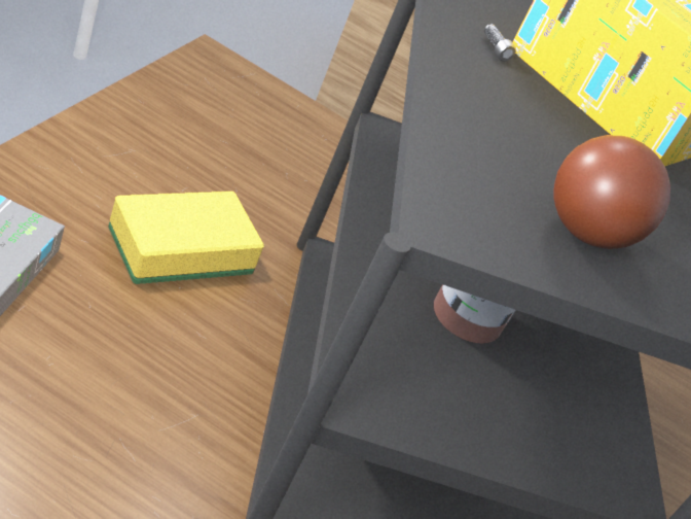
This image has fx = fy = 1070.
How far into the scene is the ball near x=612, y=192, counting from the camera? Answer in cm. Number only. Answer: 50.5
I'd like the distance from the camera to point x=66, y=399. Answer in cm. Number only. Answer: 71.6
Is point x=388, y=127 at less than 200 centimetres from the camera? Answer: yep
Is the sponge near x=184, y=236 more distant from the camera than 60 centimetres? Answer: yep
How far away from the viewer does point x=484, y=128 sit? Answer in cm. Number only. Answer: 59.6
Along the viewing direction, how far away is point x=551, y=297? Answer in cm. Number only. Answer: 50.1
